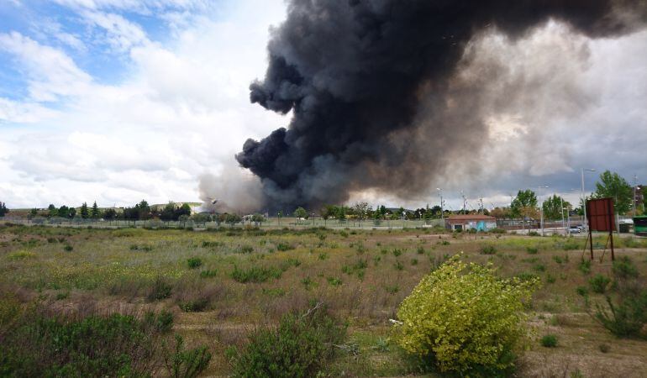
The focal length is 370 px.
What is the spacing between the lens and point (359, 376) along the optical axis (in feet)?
17.7

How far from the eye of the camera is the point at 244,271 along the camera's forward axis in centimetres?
1516

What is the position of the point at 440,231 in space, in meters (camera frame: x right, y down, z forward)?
(18.17, 6.58, 57.62)

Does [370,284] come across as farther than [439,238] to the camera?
No

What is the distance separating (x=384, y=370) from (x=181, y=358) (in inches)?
117

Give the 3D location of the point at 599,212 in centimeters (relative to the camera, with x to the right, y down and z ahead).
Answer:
(1330, 111, 1791)

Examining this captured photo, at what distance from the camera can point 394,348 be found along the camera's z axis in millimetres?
6707

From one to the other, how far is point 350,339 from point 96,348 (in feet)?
14.1

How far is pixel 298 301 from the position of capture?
29.5 ft

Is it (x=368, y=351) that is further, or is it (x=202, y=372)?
(x=368, y=351)

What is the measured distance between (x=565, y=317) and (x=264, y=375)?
8.25 m

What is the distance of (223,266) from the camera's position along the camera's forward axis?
17625 mm

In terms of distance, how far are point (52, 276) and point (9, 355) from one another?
11.6m

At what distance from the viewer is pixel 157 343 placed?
20.4 feet

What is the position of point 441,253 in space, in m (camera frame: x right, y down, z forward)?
(7.76, 4.22, 24.42)

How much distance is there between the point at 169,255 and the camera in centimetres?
2175

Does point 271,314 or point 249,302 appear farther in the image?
point 249,302

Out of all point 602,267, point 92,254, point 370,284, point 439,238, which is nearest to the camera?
point 370,284

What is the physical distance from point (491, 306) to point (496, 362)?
2.73 ft

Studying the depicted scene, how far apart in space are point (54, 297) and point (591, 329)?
1326 centimetres

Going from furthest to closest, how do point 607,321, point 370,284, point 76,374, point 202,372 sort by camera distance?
1. point 370,284
2. point 607,321
3. point 202,372
4. point 76,374

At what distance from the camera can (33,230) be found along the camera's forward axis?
50219 millimetres

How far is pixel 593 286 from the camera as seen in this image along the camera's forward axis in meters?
12.9
